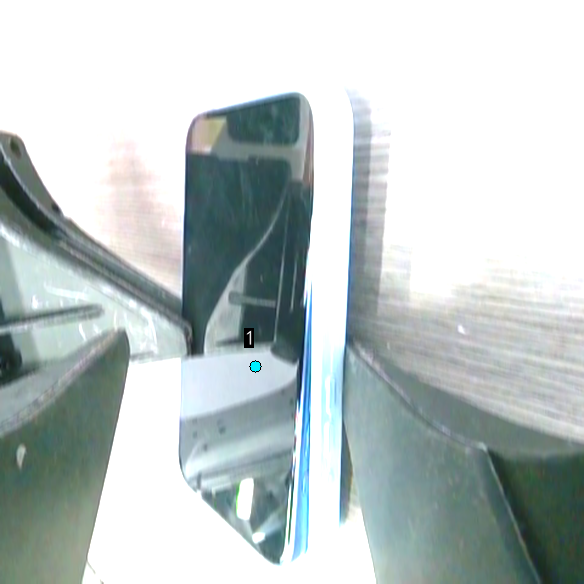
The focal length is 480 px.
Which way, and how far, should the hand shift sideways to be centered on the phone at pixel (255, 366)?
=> 0.8 cm right.
